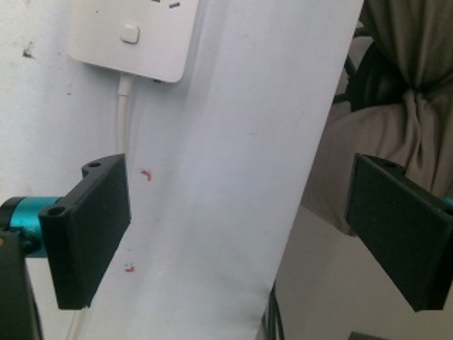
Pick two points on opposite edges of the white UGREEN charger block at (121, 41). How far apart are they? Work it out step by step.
True span ≈ 8.6 cm
Endpoints: (70, 41), (190, 41)
Apparent span = 190 - 70 = 120 px
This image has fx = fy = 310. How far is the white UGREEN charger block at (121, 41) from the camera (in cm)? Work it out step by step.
Depth = focal length · true span / apparent span = 310 · 8.6 / 120 = 22.2 cm
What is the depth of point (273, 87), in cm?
26.6
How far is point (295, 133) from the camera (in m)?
0.278
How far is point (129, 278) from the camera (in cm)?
30.0
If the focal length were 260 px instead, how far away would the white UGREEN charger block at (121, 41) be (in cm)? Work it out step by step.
Depth = focal length · true span / apparent span = 260 · 8.6 / 120 = 18.6 cm
